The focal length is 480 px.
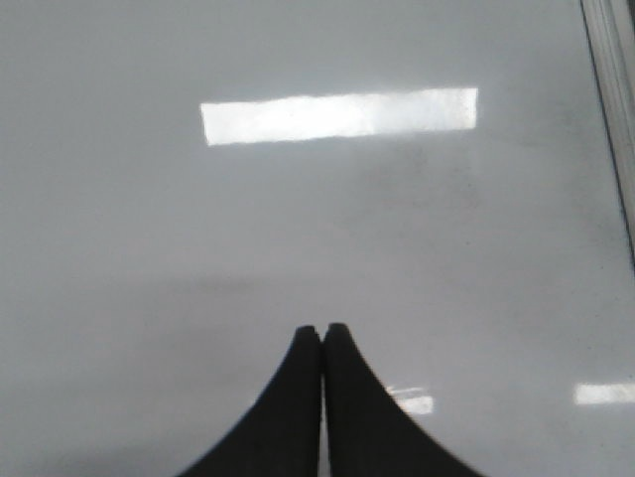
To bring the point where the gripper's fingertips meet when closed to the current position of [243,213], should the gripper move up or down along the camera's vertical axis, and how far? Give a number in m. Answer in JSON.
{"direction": "up", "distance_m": 0.038}

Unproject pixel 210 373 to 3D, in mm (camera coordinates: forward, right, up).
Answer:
(194, -44, -57)

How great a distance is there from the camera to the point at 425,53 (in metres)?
0.237

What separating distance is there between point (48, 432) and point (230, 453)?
158 mm

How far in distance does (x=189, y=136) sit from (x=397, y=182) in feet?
0.317

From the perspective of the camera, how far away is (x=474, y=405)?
19.3 centimetres

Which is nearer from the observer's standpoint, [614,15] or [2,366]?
[2,366]

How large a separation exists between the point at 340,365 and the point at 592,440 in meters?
0.150

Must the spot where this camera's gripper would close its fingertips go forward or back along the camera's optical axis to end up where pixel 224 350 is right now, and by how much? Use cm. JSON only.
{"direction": "forward", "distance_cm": 7.9}

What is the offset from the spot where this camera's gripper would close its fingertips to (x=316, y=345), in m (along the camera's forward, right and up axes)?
(-0.017, -0.002, 0.008)

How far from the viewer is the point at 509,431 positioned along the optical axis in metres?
0.191

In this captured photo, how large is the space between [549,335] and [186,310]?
149 mm

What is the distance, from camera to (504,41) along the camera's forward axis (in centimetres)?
23.7

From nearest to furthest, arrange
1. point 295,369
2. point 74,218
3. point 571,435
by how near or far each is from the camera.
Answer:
point 295,369
point 571,435
point 74,218

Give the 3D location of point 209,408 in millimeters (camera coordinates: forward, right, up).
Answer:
(190, -43, -70)

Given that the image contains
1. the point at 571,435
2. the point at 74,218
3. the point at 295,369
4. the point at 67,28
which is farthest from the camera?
the point at 67,28

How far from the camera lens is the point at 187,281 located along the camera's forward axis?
20.3 centimetres

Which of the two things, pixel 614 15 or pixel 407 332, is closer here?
pixel 407 332

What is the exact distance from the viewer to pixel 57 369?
0.633 feet

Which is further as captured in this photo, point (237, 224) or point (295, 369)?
point (237, 224)

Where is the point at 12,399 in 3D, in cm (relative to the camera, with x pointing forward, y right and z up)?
(19.0, -12.0, -6.7)

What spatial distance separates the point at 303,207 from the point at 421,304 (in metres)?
0.065

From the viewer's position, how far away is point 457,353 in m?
0.199

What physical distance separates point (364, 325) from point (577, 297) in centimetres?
9.0

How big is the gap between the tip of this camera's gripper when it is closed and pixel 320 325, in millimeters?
83

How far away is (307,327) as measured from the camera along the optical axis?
11.1cm

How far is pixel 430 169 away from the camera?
22.0cm
